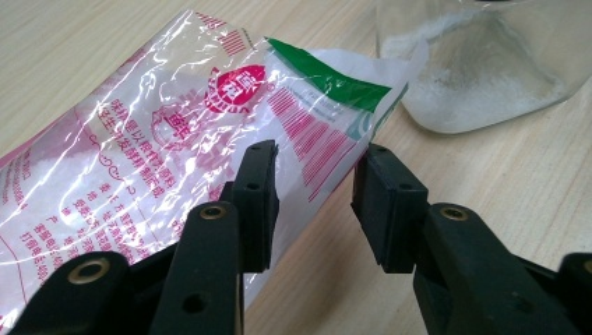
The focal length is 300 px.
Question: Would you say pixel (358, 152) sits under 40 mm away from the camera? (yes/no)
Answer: No.

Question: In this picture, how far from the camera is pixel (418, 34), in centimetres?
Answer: Roughly 17.2 cm.

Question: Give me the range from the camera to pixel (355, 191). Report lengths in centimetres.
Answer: Roughly 10.6 cm.

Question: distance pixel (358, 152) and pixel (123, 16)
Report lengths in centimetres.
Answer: Roughly 25.3 cm.

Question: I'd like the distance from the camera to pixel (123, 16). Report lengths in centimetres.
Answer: Roughly 24.9 cm.

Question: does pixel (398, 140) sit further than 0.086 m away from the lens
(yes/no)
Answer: Yes.

